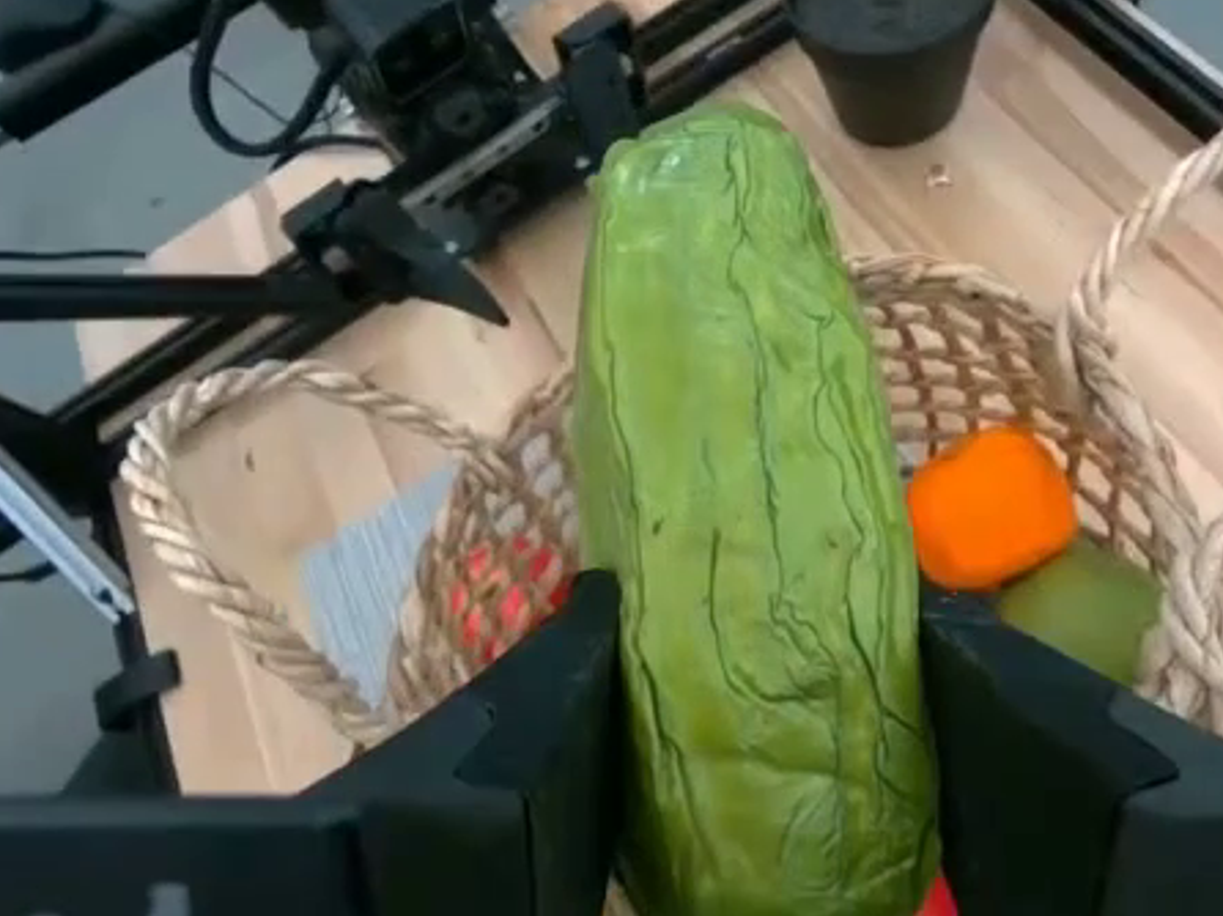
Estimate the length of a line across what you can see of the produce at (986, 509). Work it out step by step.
True size ≈ 6.1 cm
Edge pixels: (952, 446), (1020, 572)
Size in pixels = √((1020 − 952)² + (572 − 446)²) = 143 px
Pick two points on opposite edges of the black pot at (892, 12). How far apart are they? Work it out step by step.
True size ≈ 9.5 cm
Edge pixels: (804, 50), (974, 50)
Size in pixels = 974 − 804 = 170 px
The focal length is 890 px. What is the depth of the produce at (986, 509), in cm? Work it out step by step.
Depth = focal length × true size / size in pixels = 890 × 6.1 / 143 = 38.0 cm
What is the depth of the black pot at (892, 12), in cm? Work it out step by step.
Depth = focal length × true size / size in pixels = 890 × 9.5 / 170 = 49.7 cm
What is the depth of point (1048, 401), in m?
0.373
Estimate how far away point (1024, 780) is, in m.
0.074
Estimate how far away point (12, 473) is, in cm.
56.7
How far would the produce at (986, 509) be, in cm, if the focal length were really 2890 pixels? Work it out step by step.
Depth = focal length × true size / size in pixels = 2890 × 6.1 / 143 = 123.3 cm
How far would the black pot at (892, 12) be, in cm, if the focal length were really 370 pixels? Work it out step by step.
Depth = focal length × true size / size in pixels = 370 × 9.5 / 170 = 20.7 cm
